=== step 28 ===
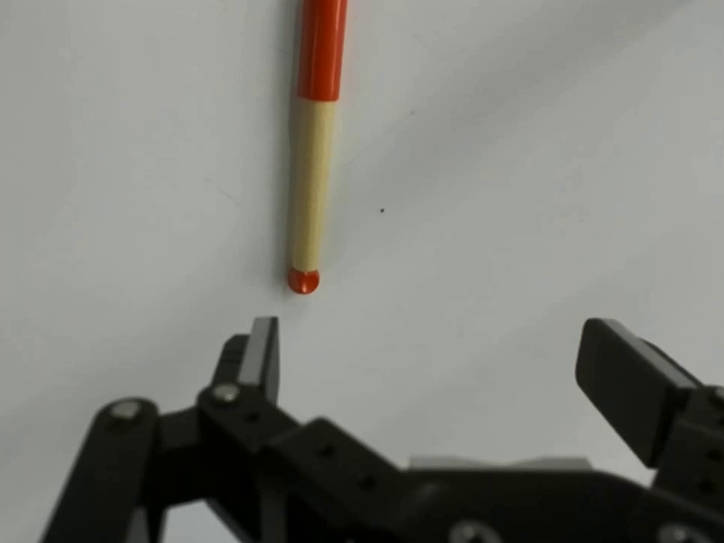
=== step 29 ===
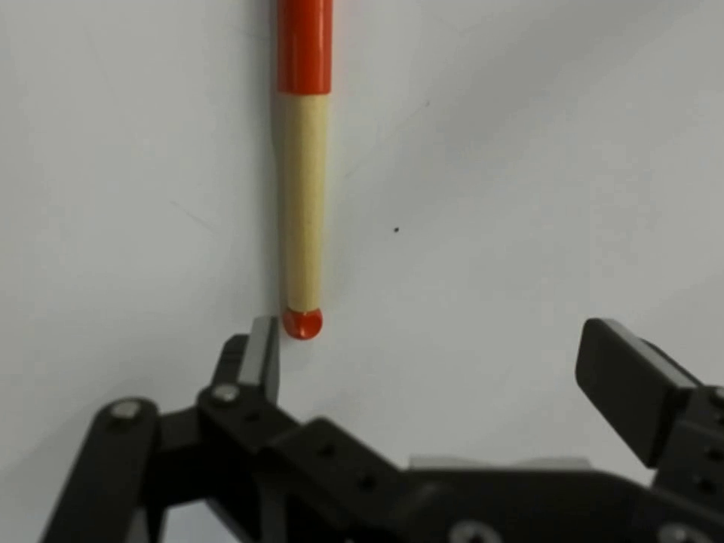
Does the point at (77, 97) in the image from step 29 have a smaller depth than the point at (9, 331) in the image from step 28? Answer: Yes
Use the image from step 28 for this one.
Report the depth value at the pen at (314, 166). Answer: 8.9 inches
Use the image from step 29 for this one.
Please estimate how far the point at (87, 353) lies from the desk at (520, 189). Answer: 6.7 inches
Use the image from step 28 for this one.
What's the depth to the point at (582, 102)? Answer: 9.6 inches
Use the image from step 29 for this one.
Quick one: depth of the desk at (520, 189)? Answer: 7.9 inches
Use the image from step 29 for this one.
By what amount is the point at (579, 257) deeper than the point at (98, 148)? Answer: 1.5 inches
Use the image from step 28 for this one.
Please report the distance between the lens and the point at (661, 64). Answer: 9.6 inches
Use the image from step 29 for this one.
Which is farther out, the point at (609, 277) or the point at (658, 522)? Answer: The point at (609, 277)
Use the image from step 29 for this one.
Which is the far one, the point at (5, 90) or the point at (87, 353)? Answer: The point at (87, 353)
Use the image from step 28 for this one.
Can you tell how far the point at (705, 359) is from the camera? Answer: 12.0 inches
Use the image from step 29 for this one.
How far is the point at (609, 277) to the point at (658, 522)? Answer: 6.0 inches
